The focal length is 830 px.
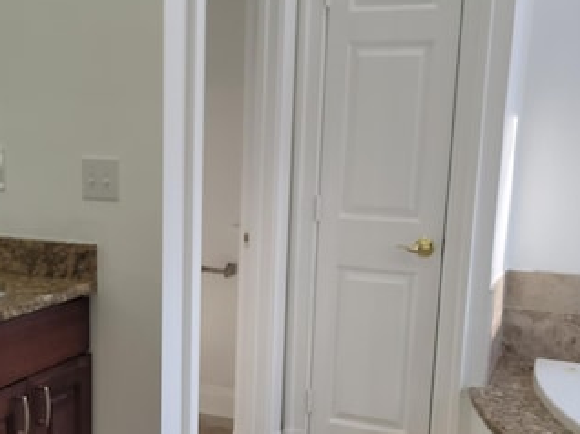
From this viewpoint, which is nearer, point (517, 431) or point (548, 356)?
point (517, 431)

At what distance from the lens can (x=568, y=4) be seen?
316 centimetres

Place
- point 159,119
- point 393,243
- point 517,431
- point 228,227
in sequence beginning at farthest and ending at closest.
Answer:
point 228,227 → point 393,243 → point 517,431 → point 159,119

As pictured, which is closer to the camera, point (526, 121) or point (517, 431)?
point (517, 431)

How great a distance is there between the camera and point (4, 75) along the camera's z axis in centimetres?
226

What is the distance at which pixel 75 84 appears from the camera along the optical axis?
7.19 ft

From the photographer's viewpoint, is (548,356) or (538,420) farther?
(548,356)

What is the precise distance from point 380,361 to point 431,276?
14.5 inches

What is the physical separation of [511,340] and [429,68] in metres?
1.15

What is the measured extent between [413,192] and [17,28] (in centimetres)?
142

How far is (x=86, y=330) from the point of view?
87.4 inches

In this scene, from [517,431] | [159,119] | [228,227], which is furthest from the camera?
[228,227]

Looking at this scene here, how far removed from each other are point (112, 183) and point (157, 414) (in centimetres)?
64

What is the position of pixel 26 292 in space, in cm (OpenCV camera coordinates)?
(-67, 19, 204)

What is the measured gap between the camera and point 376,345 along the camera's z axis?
3.01 meters

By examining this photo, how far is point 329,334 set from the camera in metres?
3.07

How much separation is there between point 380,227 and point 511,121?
56 centimetres

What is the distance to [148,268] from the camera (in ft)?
7.09

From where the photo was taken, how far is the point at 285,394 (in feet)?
10.3

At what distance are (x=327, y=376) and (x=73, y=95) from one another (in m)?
1.46

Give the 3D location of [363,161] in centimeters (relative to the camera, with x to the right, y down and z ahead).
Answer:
(26, -19, 298)

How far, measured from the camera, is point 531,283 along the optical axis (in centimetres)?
327

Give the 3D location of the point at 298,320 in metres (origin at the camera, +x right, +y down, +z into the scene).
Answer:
(0.03, 0.39, 3.08)
